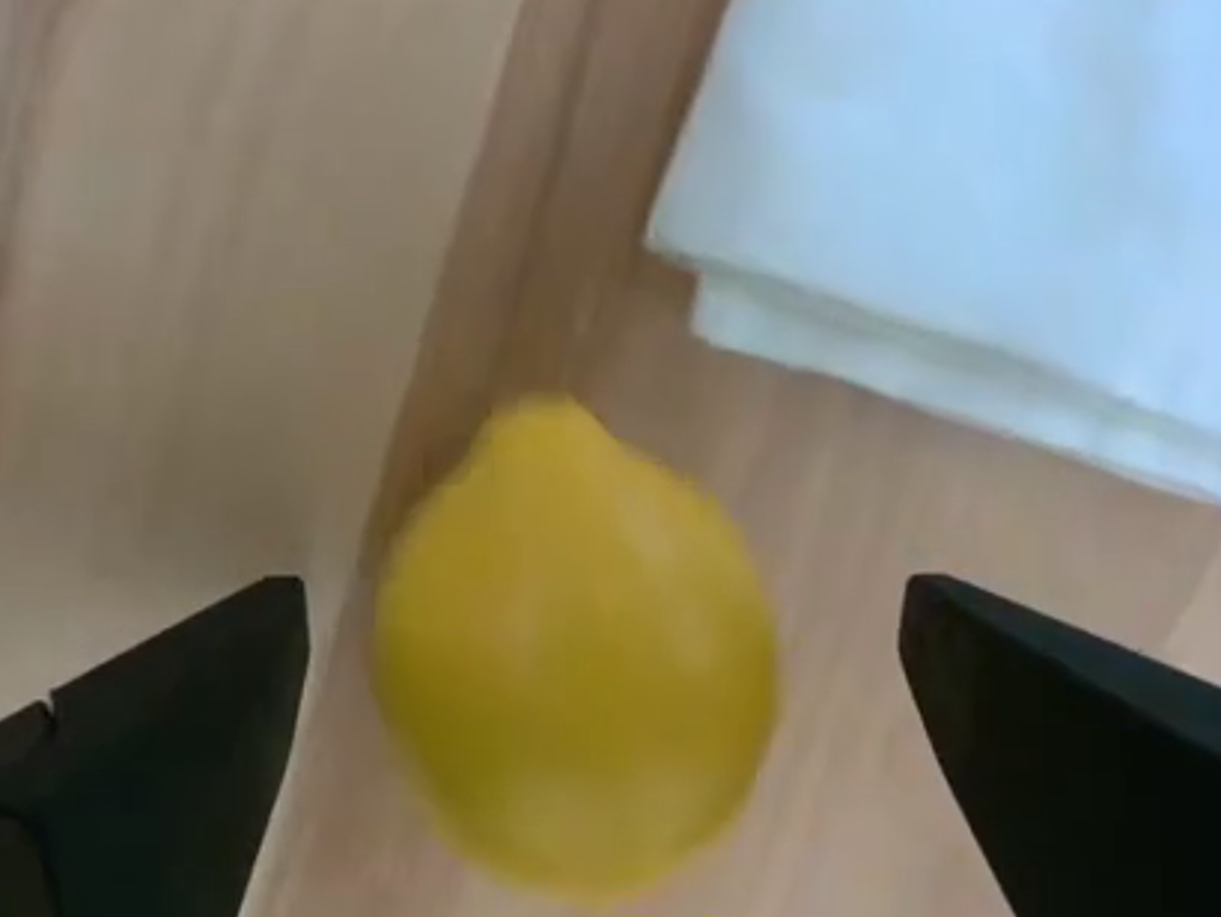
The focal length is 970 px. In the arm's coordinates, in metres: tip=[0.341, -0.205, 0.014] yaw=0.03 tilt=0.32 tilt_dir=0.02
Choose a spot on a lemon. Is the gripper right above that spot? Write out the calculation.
Lemon: pixel (579, 647)
Where the gripper would land: (615, 627)
Gap right in the picture ≈ -0.009 m
Gap up in the picture ≈ 0.005 m (measured in the arm's xy plane; from this camera angle, the point appears below the landing spot)
Picture right, in the arm's axes = (cos(yaw), sin(yaw)) = (cos(0.03), sin(0.03)) = (1.000, 0.030)
Picture up, in the arm's axes = (-sin(yaw), cos(yaw)) = (-0.030, 1.000)
Move = gap right · picture right + gap up · picture up = -0.009 · (1.000, 0.030) + 0.005 · (-0.030, 1.000) = (-0.009, 0.005) m
Goal = tip + move = (0.341, -0.205) + (-0.009, 0.005) = (0.332, -0.200) m
Distance to move = √((-0.009)² + 0.005²) = 0.010 m
Lined up (within 0.02 m)? 0.010 < 0.02, so yes
